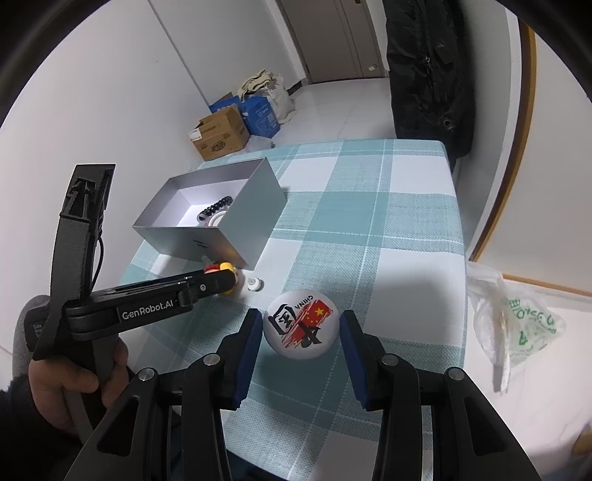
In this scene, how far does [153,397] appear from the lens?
0.052 m

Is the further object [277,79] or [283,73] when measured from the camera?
[283,73]

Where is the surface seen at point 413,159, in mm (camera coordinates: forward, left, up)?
(235, -135, 117)

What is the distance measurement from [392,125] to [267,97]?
803 millimetres

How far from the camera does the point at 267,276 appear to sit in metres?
0.206

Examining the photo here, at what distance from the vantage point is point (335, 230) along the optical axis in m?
0.211

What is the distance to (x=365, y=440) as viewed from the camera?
0.105 metres

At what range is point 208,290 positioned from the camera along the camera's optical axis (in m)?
0.161

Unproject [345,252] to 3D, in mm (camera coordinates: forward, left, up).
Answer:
(194, -37, 3)

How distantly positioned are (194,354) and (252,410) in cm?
7.8

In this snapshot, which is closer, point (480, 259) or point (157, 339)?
point (157, 339)

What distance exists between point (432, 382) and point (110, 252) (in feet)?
3.967

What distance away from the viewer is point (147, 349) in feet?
0.644

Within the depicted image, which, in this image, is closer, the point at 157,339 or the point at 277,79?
the point at 157,339

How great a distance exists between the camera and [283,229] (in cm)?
23.4

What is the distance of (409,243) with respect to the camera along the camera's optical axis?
0.580ft

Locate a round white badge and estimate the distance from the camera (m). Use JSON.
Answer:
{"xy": [300, 328], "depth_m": 0.116}

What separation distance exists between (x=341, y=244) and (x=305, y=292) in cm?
8.4
